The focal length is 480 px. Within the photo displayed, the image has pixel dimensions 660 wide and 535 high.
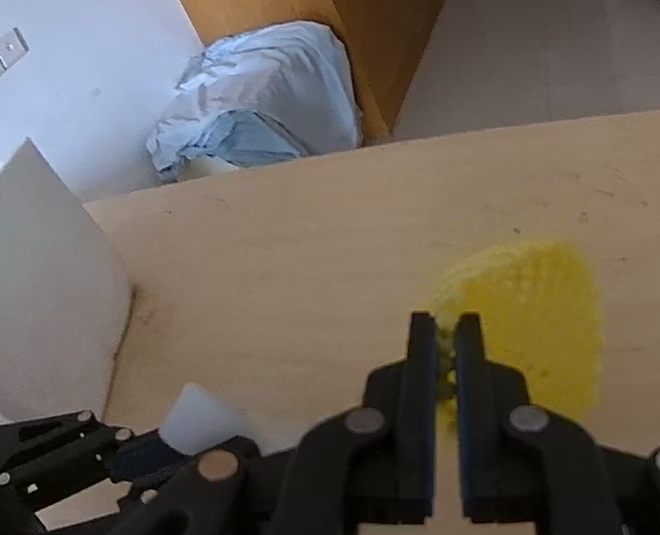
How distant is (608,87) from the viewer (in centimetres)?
137.7

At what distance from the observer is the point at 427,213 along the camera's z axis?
29.2 cm

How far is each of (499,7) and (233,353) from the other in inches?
98.11

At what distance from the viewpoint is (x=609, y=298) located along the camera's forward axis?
198 millimetres

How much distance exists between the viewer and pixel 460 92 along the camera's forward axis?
1.72 metres

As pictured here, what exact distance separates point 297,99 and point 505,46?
1123 mm

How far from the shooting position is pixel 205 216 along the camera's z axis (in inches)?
16.29

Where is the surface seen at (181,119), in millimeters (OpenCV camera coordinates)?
(-470, -428, 1359)

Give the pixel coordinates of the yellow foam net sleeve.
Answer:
(525, 324)

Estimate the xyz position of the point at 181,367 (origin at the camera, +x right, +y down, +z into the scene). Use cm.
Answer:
(-10.1, 6.7, 30.3)

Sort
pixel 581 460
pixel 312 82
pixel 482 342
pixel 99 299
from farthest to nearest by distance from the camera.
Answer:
pixel 312 82, pixel 99 299, pixel 482 342, pixel 581 460

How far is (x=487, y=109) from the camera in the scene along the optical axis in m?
1.59

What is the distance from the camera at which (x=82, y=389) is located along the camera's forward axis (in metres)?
0.30

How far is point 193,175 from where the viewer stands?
1.41 m

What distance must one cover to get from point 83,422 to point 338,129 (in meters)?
1.37

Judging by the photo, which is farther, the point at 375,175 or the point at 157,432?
the point at 375,175

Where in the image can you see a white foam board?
(27, 290)

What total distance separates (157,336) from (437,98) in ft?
5.54

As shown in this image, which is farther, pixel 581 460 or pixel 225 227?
pixel 225 227
